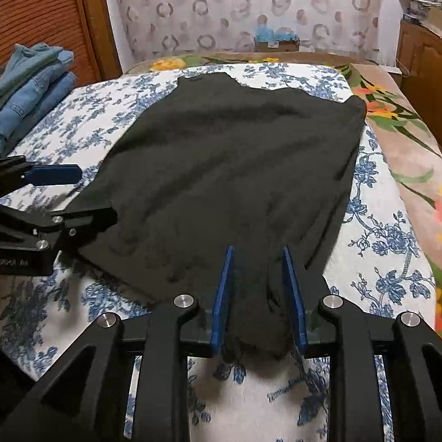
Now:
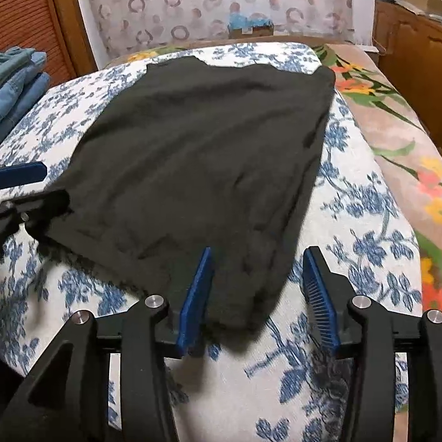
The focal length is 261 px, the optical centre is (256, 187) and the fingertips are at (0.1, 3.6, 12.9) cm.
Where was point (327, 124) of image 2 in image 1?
[357, 158]
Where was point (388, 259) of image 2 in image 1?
[407, 297]
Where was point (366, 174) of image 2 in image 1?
[392, 212]
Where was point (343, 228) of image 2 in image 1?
[368, 265]
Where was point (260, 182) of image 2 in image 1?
[291, 213]
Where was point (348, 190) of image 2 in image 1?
[375, 228]
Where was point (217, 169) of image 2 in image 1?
[248, 196]
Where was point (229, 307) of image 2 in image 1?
[257, 331]
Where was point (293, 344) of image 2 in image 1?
[314, 373]
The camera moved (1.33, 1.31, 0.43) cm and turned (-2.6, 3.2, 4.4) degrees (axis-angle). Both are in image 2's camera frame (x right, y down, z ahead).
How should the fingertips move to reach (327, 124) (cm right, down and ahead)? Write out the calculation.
Match in image 1: (357, 158)
Lens distortion: small
Corrected for the turn = (357, 158) rotated by (2.6, -3.2, -4.4) degrees = (338, 140)
Shift in y = 140 - 124 = 16 px
Pixels from centre = 140 - 187 = -47 px
Depth = (focal length * move down - pixels from centre * move ahead) / shift = (261 * 1.31 - (-47) * 0.43) / 16 = (341.91 - (-20.21)) / 16 = 362.12 / 16 = 22.6 cm
Right of the camera ≈ 6.5 cm
Down from the camera ≈ -5.7 cm
From the fingertips = (right, down, depth) - fingertips = (6.5, -5.7, 22.6) - (0.1, 3.6, 12.9) = (6.4, -9.3, 9.7) cm
Between the fingers? no
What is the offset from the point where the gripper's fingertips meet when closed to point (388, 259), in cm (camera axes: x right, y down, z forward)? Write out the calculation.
Match in image 1: (407, 297)
Lens distortion: too large to triangulate
Depth by eye ≈ 13.9 cm
Right of the camera ≈ 8.0 cm
Down from the camera ≈ 4.3 cm
From the fingertips = (right, down, depth) - fingertips = (8.0, 4.3, 13.9) - (0.1, 3.6, 12.9) = (7.9, 0.7, 1.0) cm
Between the fingers? no
